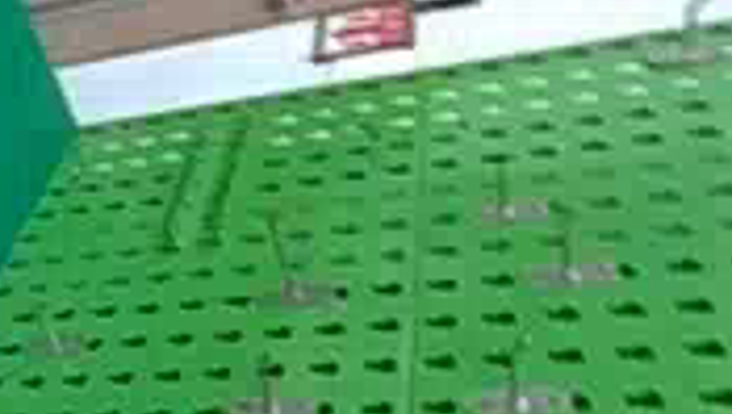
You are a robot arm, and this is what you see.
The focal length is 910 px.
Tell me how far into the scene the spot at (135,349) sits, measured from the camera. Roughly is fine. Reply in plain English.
Approximately 869 mm.
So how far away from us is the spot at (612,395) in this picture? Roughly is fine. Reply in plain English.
Depth: 739 mm.
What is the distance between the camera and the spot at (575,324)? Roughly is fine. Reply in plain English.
It's 806 mm away.
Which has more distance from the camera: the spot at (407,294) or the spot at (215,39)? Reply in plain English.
It would be the spot at (215,39).
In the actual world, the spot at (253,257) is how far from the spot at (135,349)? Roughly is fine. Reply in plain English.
Just about 165 mm.
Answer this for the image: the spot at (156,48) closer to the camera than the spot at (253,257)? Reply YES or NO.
NO
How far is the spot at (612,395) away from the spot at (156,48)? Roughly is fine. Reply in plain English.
They're about 1280 mm apart.
